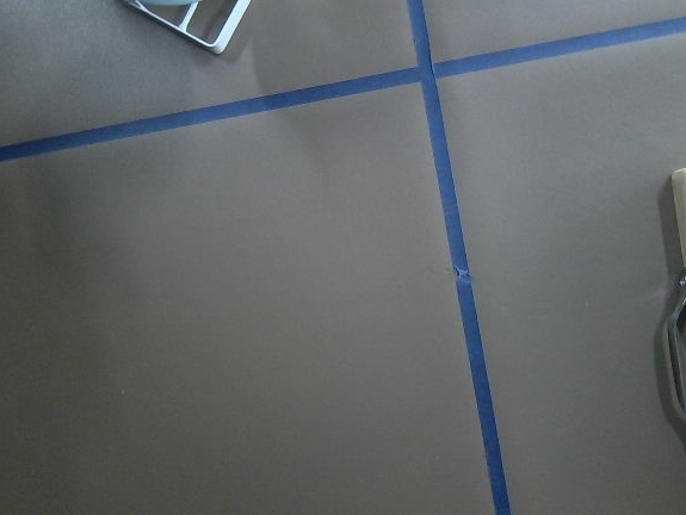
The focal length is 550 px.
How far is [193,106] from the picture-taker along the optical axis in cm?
37.4

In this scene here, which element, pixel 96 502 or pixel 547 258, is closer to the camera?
pixel 547 258

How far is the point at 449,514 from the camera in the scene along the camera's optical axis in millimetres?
363

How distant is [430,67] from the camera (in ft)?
1.19

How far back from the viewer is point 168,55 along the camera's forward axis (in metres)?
0.38

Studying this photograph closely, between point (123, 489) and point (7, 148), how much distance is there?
246 mm

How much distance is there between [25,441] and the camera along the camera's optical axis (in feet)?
1.26

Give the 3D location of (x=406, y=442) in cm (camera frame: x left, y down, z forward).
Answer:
(-4.2, 12.2, 36.5)

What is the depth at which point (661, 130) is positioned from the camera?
0.35 meters

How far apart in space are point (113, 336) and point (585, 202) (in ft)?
1.07

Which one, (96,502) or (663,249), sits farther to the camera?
(96,502)

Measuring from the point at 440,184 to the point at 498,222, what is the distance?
0.147 ft

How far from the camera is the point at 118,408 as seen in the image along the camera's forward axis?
1.244ft

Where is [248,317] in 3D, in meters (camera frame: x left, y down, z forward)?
(0.063, 0.040, 0.372)

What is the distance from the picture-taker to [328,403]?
0.37m

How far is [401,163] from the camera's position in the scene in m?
0.36

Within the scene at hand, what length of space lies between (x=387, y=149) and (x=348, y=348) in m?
0.13

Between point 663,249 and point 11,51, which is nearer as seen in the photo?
point 663,249

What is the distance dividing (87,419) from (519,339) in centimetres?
29.5

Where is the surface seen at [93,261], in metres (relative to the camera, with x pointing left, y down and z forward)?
(0.169, 0.003, 0.380)

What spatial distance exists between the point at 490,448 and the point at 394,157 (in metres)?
0.20
